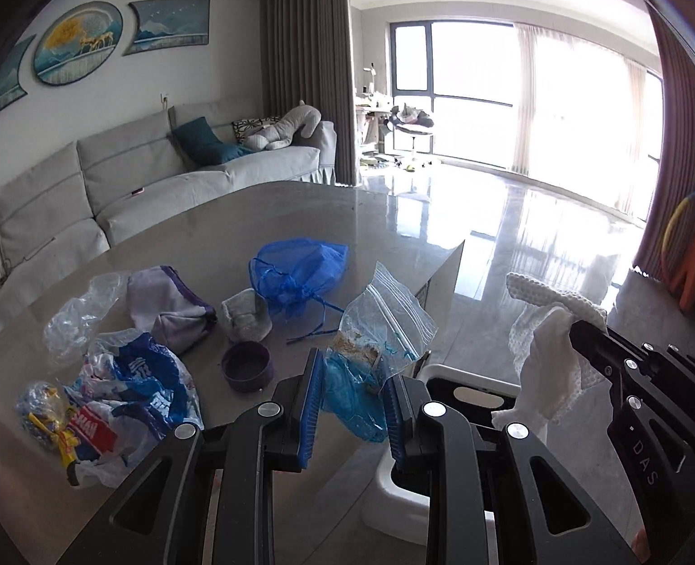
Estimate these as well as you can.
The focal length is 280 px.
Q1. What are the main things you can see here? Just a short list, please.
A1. Table, plastic bags, wrappers, bin, sofa, cushions, curtains, grippers

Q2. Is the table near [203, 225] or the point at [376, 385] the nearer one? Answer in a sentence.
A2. The nearer one is the point at [376, 385].

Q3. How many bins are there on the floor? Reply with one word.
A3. One

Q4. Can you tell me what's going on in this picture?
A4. In a bright living room, a gripper holds a clear zip-top bag beside a table strewn with wrappers and bags, while another gripper holds a white cloth or tissue near a bin.

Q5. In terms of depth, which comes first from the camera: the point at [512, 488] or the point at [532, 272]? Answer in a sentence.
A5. It's the point at [512, 488].

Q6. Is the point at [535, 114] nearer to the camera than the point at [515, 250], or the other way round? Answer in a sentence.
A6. The point at [515, 250] is in front.

